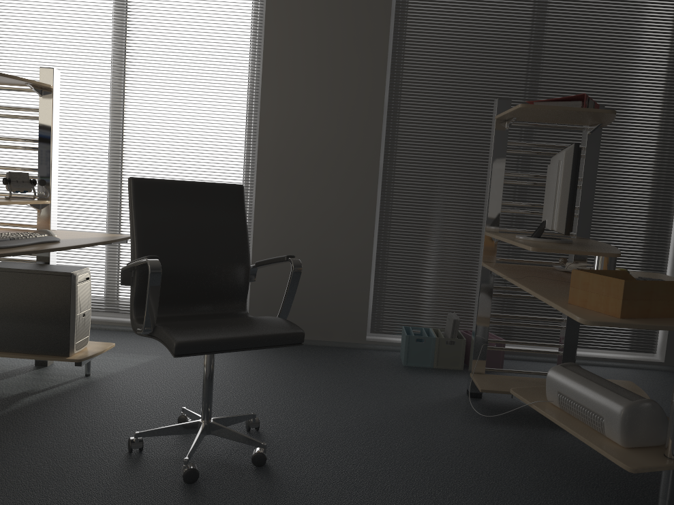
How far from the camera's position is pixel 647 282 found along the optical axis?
1828mm

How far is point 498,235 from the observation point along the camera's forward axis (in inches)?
112

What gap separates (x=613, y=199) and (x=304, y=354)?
2278 millimetres

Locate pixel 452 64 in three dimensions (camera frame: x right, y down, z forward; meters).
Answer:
(0.75, -1.23, 3.92)

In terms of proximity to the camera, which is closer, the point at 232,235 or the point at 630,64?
the point at 232,235

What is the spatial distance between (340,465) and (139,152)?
261cm

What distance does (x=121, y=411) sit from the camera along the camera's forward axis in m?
2.71

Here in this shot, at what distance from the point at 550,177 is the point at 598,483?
4.25 ft

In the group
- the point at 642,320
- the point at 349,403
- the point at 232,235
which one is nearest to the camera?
the point at 642,320

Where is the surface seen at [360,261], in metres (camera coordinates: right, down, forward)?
(0.15, 0.06, 4.01)

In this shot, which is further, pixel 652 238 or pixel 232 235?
pixel 652 238

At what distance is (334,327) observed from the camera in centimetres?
406

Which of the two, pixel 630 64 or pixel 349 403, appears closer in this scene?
pixel 349 403

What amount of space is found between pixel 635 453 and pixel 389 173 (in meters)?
2.46

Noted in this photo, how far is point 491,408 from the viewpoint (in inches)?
121

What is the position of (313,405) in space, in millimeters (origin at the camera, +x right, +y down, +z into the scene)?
(-116, 746, 2936)

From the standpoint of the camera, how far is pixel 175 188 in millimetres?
2468

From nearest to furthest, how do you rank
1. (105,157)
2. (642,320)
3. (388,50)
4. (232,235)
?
(642,320) < (232,235) < (388,50) < (105,157)

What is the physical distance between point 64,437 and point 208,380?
636mm

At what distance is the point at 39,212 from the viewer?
3.15 m

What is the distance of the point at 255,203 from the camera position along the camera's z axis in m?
3.98

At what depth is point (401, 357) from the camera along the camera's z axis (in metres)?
3.88

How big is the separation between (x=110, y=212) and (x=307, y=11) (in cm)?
186
